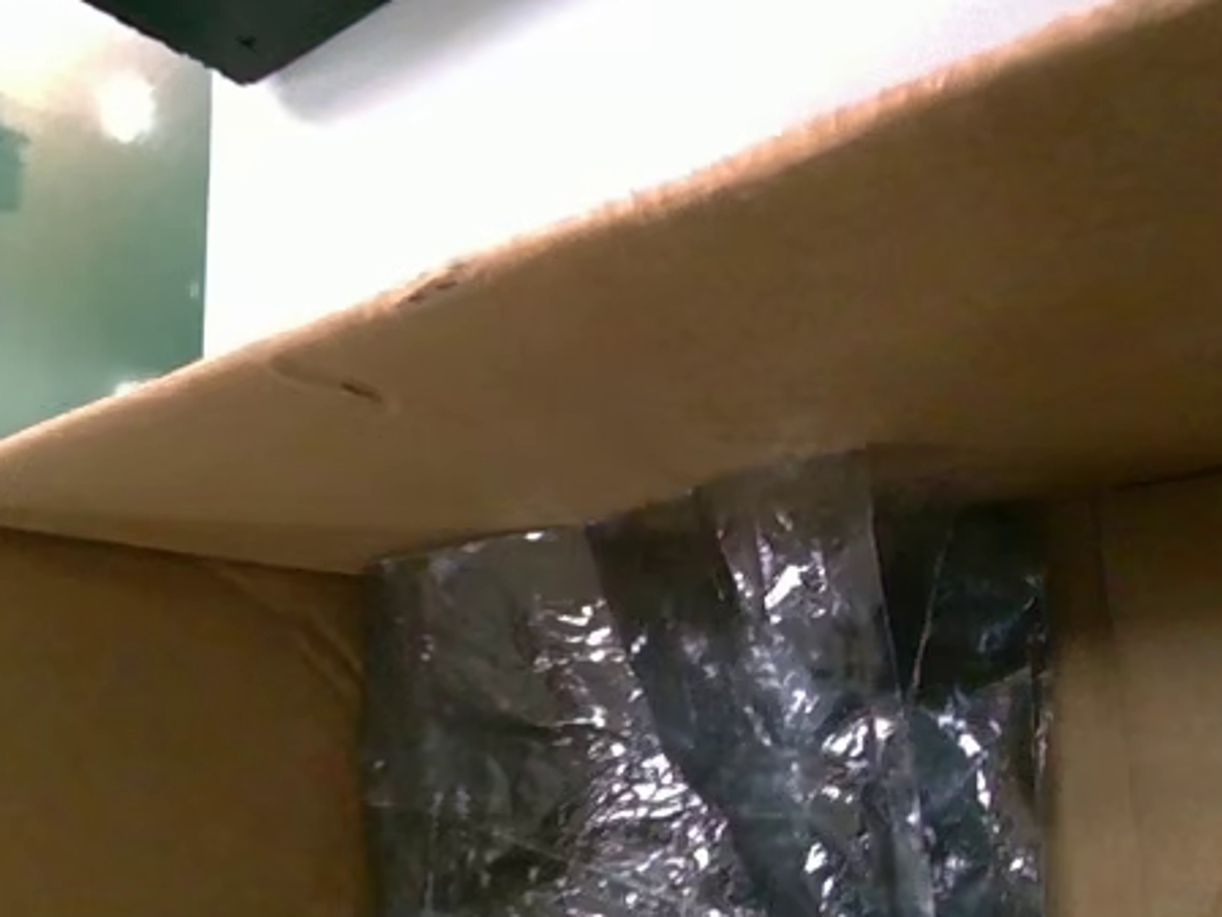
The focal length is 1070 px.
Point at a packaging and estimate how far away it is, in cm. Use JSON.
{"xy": [722, 872], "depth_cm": 21.9}
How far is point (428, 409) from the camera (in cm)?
16.1
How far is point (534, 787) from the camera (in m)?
0.243
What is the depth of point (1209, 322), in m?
0.140
